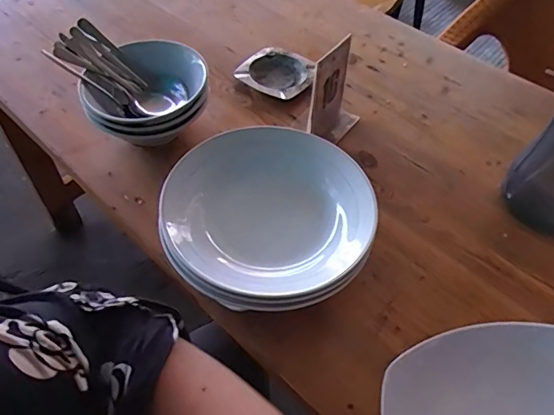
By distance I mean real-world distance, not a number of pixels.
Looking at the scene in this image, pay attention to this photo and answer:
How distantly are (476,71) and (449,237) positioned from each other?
1.102ft

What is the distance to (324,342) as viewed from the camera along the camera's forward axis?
0.49 m

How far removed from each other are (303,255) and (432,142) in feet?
0.92

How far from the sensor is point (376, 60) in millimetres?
757

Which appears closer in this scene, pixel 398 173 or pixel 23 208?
pixel 398 173

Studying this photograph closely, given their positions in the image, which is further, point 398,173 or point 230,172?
point 398,173

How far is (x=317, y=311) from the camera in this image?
0.50m

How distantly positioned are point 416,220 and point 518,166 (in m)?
0.13

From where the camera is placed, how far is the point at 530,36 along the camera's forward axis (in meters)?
1.04

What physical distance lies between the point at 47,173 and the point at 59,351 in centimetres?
101.1

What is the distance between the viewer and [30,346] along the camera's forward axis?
24.9 centimetres

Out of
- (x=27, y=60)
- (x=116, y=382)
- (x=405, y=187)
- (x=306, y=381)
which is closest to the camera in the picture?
(x=116, y=382)

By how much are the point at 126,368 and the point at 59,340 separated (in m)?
0.04

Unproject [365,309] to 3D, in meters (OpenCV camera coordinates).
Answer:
(0.090, 0.104, 0.497)

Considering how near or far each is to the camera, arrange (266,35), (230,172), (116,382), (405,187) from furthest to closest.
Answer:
(266,35)
(405,187)
(230,172)
(116,382)

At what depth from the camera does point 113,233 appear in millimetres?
1243

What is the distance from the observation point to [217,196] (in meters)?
0.53

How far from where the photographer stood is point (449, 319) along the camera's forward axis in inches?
19.68

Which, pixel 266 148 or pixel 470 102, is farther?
pixel 470 102

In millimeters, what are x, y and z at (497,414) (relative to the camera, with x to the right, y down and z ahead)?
(188, 176, 421)

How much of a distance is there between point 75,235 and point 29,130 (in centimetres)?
64.9

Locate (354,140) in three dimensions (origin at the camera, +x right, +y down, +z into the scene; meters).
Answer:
(0.105, -0.092, 0.648)

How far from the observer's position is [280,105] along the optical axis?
0.69 m
